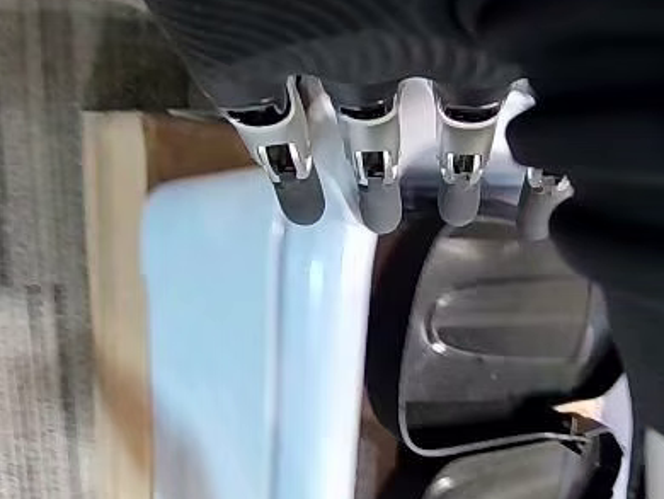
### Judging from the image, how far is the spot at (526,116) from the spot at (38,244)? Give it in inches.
22.1

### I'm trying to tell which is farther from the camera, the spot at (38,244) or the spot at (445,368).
spot at (38,244)

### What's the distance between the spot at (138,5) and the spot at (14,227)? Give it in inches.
9.2

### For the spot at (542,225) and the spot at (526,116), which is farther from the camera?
spot at (542,225)

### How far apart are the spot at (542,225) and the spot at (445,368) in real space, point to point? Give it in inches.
6.3

